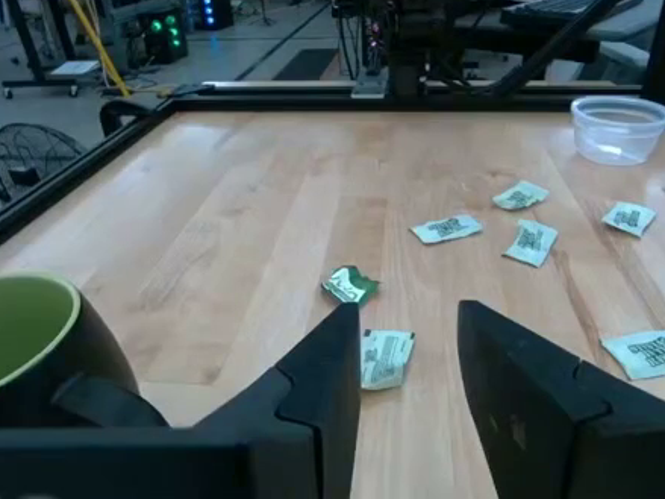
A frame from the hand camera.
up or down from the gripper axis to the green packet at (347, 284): Down
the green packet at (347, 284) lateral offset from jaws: Left by 20 mm
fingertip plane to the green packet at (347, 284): 238 mm
